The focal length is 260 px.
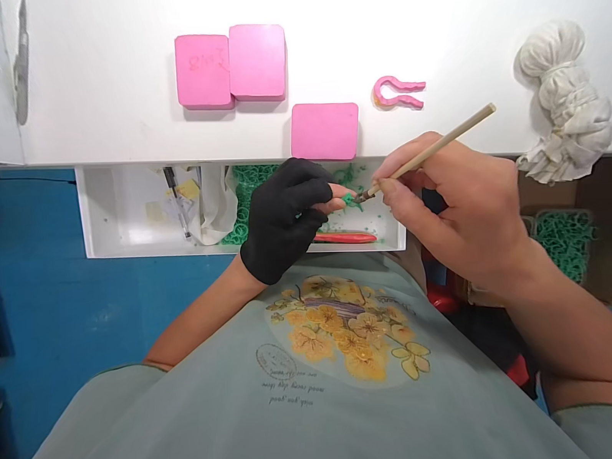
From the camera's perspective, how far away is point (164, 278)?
110.7 centimetres

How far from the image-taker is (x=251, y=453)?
15.6cm

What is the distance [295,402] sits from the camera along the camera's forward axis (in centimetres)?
18.1

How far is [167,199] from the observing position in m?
0.431

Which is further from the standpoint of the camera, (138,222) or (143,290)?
(143,290)

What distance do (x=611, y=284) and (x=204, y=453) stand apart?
2.371 ft

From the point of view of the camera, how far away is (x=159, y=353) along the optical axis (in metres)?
0.302

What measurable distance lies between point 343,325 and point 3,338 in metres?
1.651

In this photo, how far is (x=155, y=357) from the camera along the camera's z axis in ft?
0.990

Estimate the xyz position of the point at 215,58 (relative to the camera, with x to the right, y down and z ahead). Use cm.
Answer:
(-9.6, -18.3, 28.3)

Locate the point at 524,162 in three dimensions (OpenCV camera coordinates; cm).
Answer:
(25.2, -7.7, 30.5)

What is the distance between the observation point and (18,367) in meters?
1.173

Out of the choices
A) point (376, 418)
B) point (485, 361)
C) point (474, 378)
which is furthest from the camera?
point (485, 361)

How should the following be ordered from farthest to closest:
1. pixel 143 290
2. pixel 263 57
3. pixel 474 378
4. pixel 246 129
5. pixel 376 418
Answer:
pixel 143 290, pixel 246 129, pixel 263 57, pixel 474 378, pixel 376 418

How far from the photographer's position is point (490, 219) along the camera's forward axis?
0.506 ft

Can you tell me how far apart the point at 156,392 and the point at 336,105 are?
0.995 ft

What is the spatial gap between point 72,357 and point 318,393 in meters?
1.663

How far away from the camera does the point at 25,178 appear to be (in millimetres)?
1148

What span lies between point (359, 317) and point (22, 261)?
5.340 ft

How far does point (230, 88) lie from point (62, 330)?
159.4 centimetres

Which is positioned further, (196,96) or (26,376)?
(26,376)

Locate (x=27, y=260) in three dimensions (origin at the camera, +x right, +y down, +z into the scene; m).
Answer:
(-1.271, 0.139, 1.208)

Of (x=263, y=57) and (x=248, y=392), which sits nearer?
(x=248, y=392)
